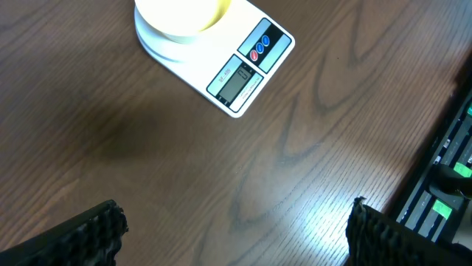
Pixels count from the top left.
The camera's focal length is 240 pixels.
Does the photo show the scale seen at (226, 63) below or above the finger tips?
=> above
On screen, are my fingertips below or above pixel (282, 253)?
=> above
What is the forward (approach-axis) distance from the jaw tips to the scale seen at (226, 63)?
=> 28.0 cm
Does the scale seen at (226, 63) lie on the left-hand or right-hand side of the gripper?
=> left
